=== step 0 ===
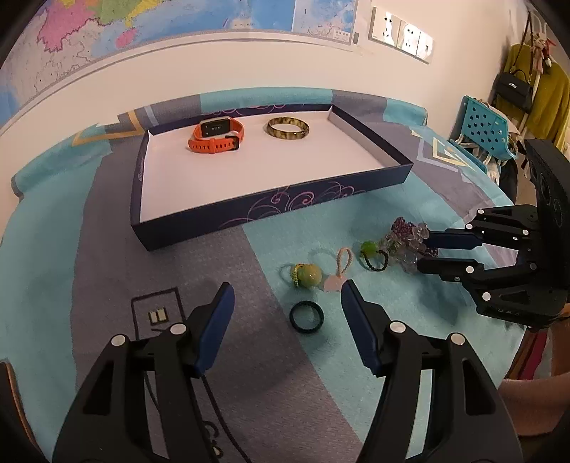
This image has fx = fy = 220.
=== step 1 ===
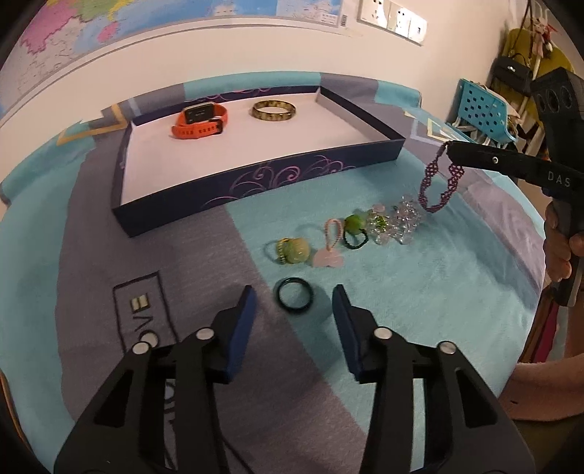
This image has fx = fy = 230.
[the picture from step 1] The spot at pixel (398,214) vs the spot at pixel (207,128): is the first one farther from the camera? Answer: No.
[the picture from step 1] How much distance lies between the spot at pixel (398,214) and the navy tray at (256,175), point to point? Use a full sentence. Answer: The navy tray at (256,175) lies at a distance from the spot at pixel (398,214) of about 12.4 cm.
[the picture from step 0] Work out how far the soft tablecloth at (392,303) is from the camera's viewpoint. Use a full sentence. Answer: From the look of it, the soft tablecloth at (392,303) is 14.4 cm from the camera.
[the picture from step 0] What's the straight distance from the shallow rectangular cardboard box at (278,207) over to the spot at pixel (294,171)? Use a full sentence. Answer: The shallow rectangular cardboard box at (278,207) and the spot at pixel (294,171) are 6.8 cm apart.
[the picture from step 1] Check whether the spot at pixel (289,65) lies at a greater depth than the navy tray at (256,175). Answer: Yes.
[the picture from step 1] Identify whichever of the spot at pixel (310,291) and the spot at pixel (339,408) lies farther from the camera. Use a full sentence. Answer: Between the spot at pixel (310,291) and the spot at pixel (339,408), the greater distance from the camera belongs to the spot at pixel (310,291).
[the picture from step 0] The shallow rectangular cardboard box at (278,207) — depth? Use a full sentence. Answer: From where the picture was taken, the shallow rectangular cardboard box at (278,207) is about 18.2 cm away.
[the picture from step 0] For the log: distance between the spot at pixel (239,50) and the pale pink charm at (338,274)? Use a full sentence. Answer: From the spot at pixel (239,50) to the pale pink charm at (338,274) it is 36.2 cm.
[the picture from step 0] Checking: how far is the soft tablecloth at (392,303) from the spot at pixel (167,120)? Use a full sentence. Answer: The straight-line distance between the soft tablecloth at (392,303) and the spot at pixel (167,120) is 37.9 cm.
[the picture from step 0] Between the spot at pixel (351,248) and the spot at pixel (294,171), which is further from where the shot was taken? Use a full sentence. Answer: In terms of distance to the camera, between the spot at pixel (294,171) and the spot at pixel (351,248) the larger belongs to the spot at pixel (294,171).
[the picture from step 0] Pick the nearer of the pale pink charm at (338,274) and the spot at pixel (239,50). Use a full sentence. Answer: Of the pale pink charm at (338,274) and the spot at pixel (239,50), the camera is closer to the pale pink charm at (338,274).
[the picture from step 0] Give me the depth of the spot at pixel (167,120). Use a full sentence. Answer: The spot at pixel (167,120) lies at roughly 28.1 cm from the camera.
